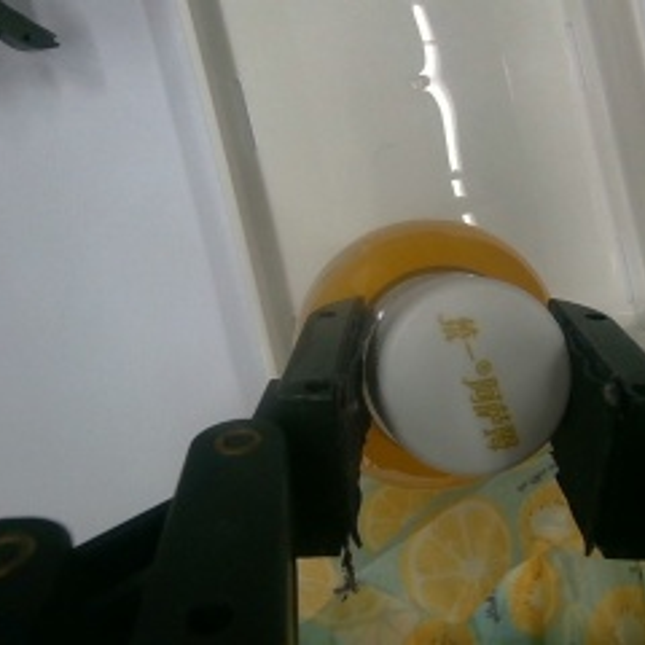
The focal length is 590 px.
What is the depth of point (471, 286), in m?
0.093
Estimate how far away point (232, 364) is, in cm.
27.8
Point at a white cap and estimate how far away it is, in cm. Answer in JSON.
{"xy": [466, 356], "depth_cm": 9.1}
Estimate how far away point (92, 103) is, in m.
0.266
